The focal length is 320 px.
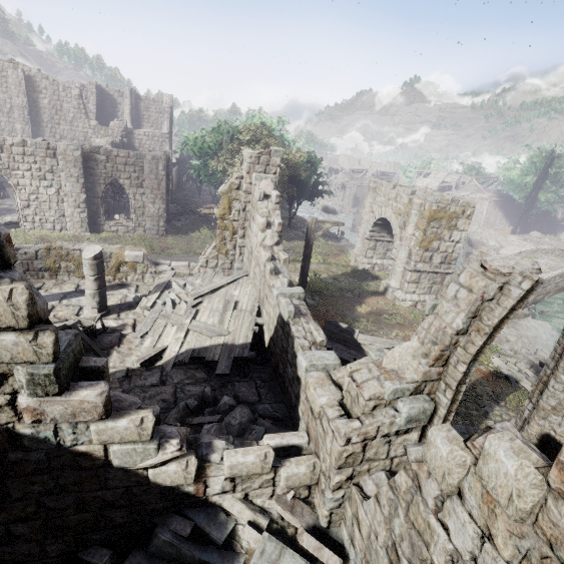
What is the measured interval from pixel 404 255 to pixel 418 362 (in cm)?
1380

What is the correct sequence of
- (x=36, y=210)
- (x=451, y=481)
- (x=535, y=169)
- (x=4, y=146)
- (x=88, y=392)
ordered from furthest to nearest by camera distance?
(x=535, y=169), (x=36, y=210), (x=4, y=146), (x=88, y=392), (x=451, y=481)

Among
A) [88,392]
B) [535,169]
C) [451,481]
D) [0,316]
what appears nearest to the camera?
[451,481]

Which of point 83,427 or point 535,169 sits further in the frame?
point 535,169

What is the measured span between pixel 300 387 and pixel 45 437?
4.46 m

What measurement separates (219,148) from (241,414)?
30359mm

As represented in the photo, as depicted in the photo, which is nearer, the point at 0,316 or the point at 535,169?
the point at 0,316

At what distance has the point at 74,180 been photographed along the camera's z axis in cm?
2108

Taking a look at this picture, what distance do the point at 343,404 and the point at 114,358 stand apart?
6649mm

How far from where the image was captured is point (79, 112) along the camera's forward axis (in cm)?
3580

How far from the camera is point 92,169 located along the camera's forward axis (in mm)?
21375

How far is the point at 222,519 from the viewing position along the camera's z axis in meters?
4.66

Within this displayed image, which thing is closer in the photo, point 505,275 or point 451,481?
point 451,481

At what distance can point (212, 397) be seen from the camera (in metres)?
7.66

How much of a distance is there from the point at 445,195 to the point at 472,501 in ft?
58.3

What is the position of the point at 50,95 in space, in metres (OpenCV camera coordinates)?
(-24.86, -20.08, 34.51)

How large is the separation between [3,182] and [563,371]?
4065cm

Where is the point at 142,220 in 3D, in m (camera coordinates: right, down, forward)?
(-10.16, -4.49, 23.56)

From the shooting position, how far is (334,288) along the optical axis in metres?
18.2

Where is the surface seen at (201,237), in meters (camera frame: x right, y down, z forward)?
(-6.15, -3.42, 24.77)

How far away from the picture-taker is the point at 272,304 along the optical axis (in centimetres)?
911

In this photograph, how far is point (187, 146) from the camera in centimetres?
3067

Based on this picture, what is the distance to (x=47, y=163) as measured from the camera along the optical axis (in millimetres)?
20596
